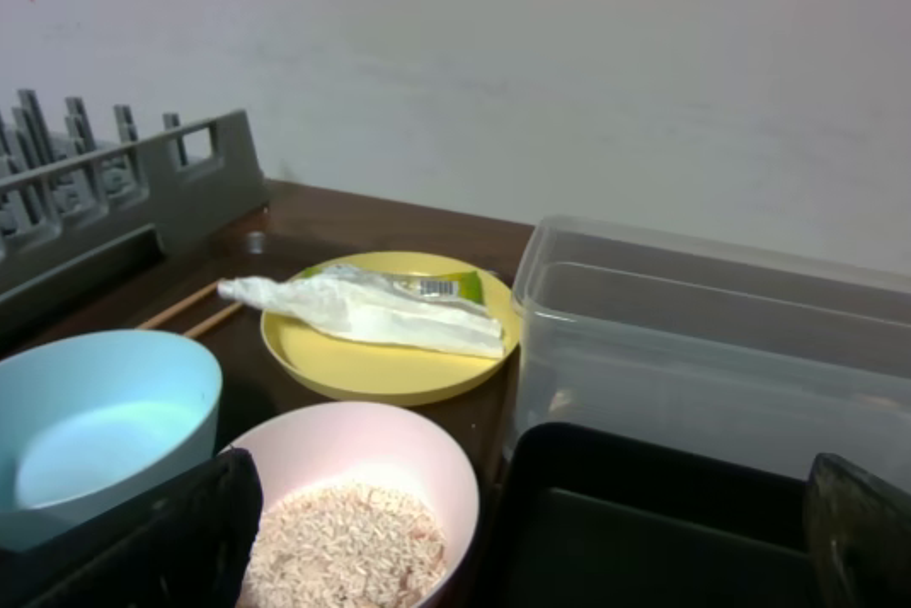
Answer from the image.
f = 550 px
To reach the bowl at column 104, row 397, the hand has to go left.
